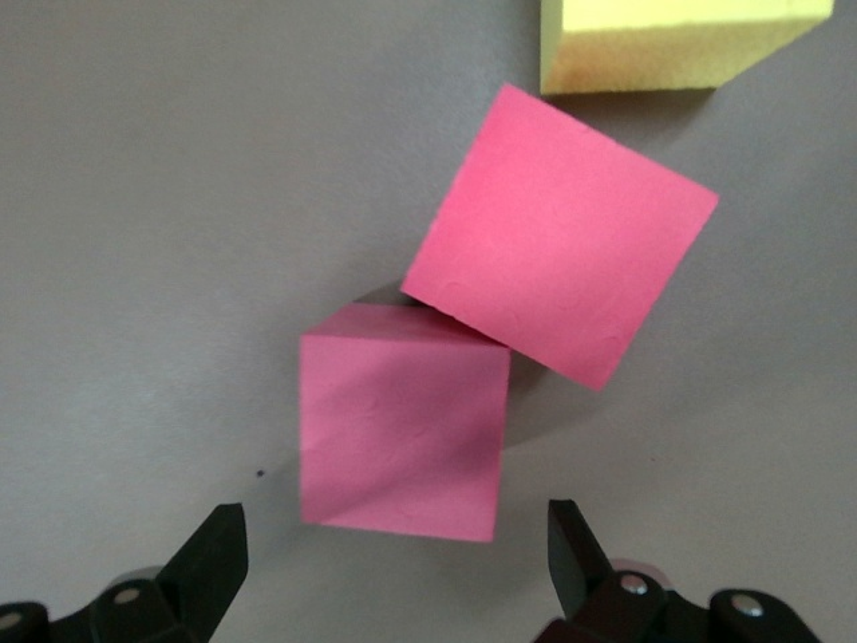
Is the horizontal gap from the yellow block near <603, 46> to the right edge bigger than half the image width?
no
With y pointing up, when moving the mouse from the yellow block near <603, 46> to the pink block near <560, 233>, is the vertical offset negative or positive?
negative
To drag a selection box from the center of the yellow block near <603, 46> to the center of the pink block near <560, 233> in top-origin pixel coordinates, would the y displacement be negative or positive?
positive
